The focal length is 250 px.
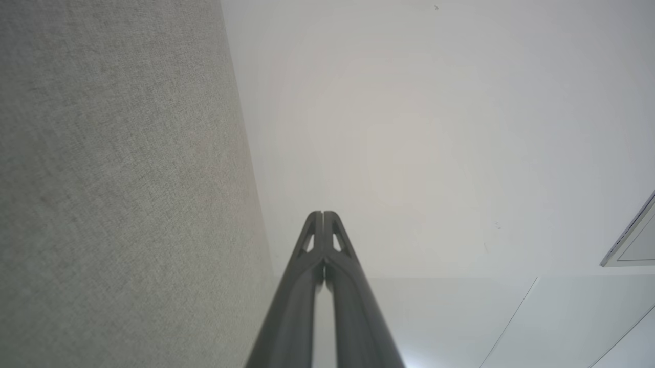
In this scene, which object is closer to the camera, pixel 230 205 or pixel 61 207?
pixel 61 207

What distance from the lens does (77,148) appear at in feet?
0.42

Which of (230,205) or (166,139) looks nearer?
(166,139)

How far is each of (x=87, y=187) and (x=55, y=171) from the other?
1.8 centimetres

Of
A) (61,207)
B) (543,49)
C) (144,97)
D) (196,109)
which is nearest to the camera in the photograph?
(61,207)

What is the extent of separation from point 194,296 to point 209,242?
5.2 cm

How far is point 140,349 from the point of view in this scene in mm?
168

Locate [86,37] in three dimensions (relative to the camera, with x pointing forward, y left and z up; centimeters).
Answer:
(13.5, 13.5, 7.8)

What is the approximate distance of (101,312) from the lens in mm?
141

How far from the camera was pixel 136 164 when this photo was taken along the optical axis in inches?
6.61

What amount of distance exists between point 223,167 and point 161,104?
114 millimetres

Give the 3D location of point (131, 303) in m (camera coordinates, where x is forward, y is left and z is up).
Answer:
(0.161, 0.129, -0.086)

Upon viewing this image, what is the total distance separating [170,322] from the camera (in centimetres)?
19.7

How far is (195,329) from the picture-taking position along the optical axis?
9.11 inches

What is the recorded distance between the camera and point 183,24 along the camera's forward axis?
22.8 cm

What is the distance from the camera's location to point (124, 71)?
16.0 centimetres

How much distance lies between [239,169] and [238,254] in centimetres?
11.5

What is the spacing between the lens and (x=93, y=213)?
138 millimetres

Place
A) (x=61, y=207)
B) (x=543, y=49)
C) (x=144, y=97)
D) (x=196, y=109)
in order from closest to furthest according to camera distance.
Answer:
(x=61, y=207), (x=144, y=97), (x=196, y=109), (x=543, y=49)

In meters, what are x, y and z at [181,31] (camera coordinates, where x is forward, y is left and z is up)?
(0.226, 0.132, 0.132)

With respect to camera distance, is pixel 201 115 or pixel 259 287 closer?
pixel 201 115

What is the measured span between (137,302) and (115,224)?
0.06 metres

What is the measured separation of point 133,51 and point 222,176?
6.02 inches
